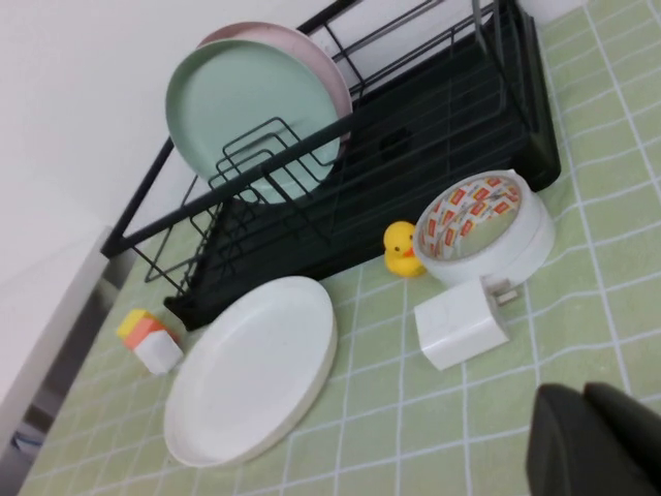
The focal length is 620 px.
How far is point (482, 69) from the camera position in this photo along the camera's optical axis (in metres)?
0.613

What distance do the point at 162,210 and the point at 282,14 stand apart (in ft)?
1.215

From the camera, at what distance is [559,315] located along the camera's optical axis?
39.8cm

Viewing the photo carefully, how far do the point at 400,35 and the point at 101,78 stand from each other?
38.0 centimetres

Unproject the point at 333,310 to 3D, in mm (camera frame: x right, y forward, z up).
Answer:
(4, 522, -41)

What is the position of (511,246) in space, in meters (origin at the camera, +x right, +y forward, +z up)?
(0.123, 0.420, 0.010)

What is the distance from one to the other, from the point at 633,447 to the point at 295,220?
1.845 ft

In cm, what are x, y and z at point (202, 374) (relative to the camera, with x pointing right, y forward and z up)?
(-11.9, 59.5, -10.7)

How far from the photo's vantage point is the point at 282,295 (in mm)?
591

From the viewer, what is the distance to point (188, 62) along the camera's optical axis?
618mm

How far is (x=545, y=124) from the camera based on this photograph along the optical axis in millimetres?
503

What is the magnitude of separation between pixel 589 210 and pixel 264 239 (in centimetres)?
33.4

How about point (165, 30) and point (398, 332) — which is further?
point (165, 30)

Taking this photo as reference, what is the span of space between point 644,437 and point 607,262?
334 millimetres

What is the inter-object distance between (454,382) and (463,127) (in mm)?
188

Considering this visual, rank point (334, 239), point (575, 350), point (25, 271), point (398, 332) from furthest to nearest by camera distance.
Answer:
point (25, 271)
point (334, 239)
point (398, 332)
point (575, 350)

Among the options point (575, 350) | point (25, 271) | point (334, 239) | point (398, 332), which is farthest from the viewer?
point (25, 271)

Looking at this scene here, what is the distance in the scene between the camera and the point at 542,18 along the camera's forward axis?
2.101 feet

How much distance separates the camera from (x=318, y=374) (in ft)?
1.579

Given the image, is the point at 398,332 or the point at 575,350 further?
the point at 398,332

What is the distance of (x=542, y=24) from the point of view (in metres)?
0.635

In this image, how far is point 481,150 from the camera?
1.644 feet

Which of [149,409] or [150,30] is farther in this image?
[150,30]
